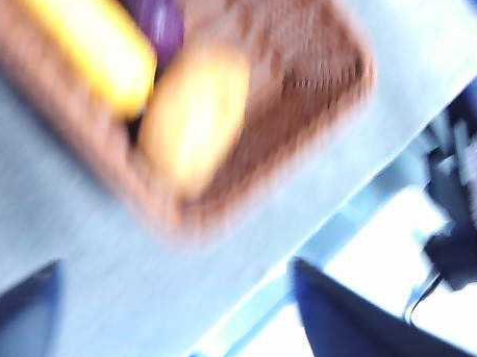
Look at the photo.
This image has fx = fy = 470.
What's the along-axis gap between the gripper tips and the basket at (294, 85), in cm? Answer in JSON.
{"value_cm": 28.0}
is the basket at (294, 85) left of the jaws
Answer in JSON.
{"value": false}
